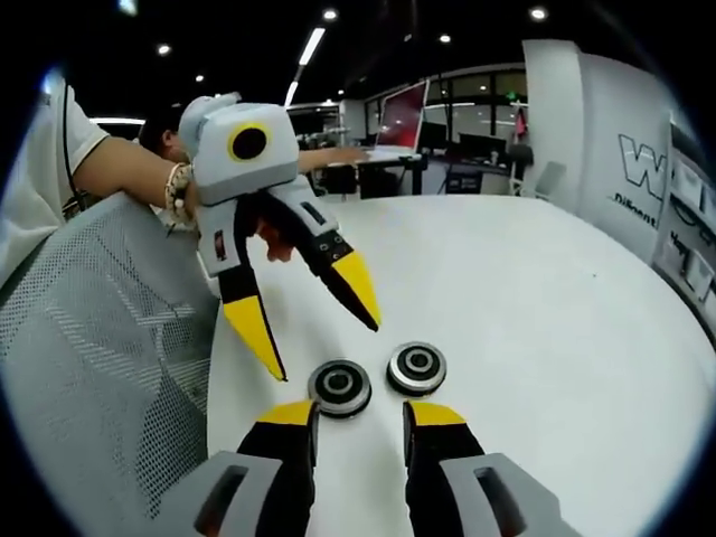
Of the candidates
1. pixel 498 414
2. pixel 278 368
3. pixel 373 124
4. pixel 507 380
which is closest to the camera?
pixel 278 368

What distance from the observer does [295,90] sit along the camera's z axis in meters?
3.456

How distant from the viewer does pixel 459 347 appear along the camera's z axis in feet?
0.628

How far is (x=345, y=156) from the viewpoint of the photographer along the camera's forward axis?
1.854 feet

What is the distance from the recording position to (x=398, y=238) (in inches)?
14.89

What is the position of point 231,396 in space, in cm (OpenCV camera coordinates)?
(-10.2, 8.8, 15.1)

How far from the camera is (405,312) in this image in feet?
0.762

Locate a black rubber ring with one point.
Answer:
[366, 387]

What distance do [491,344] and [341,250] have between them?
0.521 ft

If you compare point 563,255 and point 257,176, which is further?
point 563,255

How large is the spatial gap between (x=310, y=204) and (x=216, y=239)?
0.070 m

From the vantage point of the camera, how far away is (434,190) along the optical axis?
1.911 metres

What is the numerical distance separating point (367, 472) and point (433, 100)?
4.660 meters

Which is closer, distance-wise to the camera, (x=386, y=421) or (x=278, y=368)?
(x=278, y=368)

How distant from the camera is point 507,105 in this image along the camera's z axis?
79.65 inches

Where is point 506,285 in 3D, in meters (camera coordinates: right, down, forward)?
(0.188, 0.001, 0.266)

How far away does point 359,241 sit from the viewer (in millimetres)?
375

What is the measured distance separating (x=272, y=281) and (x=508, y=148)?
264.0 centimetres
